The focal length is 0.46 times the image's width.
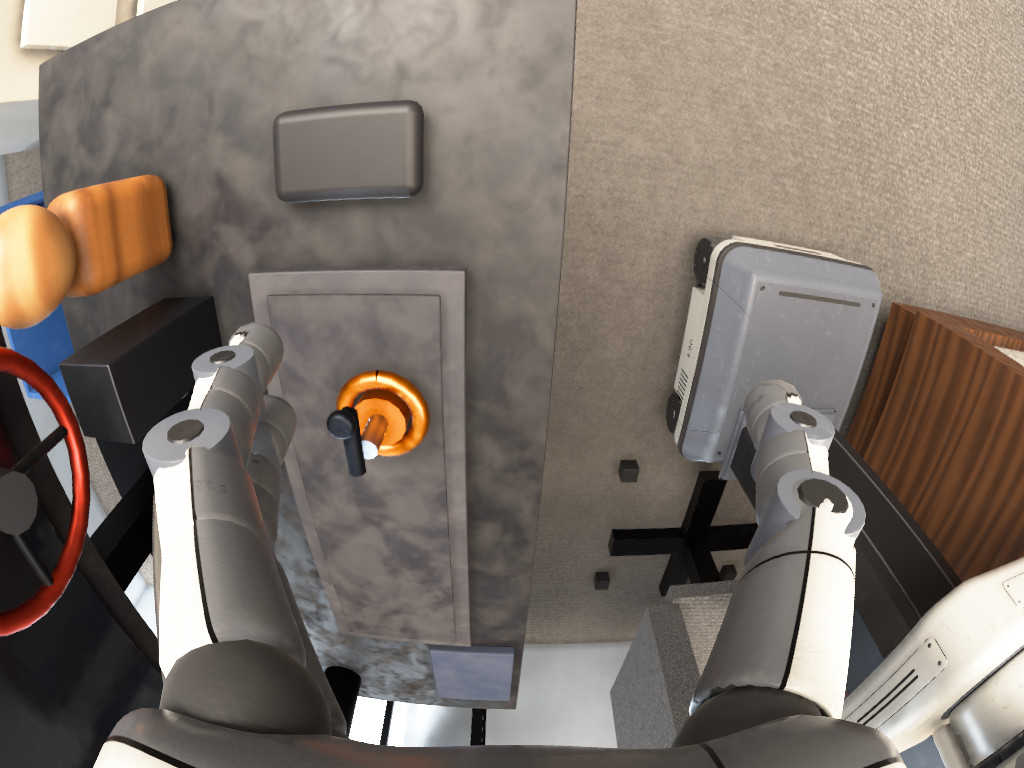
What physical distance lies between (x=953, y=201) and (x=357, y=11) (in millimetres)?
1710

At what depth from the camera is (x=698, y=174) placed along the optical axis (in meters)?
1.01

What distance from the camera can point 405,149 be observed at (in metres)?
0.32

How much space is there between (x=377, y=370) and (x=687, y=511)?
130.6cm

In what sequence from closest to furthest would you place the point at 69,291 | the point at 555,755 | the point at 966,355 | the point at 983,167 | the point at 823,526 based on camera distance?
the point at 555,755 → the point at 823,526 → the point at 69,291 → the point at 966,355 → the point at 983,167

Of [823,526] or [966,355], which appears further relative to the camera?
[966,355]

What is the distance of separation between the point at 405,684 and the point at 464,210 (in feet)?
2.58

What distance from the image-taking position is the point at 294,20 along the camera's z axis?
0.942 feet

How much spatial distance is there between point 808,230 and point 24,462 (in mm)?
1496

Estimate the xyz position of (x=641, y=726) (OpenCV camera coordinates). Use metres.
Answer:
(0.300, 0.793, 0.874)

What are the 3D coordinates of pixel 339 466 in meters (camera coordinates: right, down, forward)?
(-0.177, 0.085, 0.462)

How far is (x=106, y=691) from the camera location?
279mm

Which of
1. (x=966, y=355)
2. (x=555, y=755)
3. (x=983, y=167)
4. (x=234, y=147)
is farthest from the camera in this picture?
(x=983, y=167)

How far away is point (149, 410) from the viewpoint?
1.015 feet

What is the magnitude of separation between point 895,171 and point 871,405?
701mm

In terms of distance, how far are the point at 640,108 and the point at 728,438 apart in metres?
0.81

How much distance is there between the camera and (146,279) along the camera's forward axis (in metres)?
0.39

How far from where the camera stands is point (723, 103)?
0.93 m

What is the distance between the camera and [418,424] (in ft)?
1.30

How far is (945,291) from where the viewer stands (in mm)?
1113

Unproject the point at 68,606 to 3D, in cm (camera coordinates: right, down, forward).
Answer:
(-40.2, 20.2, 26.2)

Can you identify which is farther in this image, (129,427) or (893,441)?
(893,441)

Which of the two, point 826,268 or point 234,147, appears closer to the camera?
point 234,147
